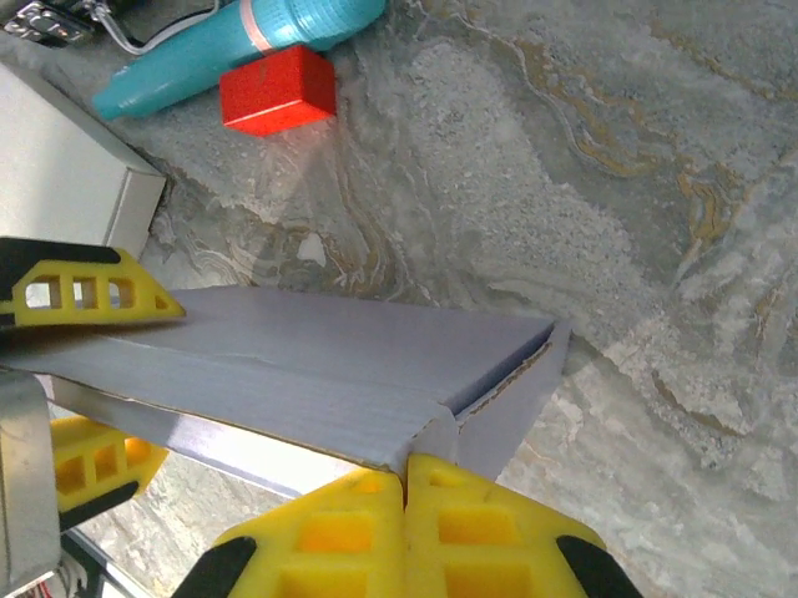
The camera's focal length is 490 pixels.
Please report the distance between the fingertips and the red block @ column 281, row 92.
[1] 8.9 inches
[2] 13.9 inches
1
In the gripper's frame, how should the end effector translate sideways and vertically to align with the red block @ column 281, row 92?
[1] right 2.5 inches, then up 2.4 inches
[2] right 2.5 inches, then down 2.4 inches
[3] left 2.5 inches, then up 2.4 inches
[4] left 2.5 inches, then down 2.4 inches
3
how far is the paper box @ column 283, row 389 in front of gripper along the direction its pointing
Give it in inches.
0.9 inches.
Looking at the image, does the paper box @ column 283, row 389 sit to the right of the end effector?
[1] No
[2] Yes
1
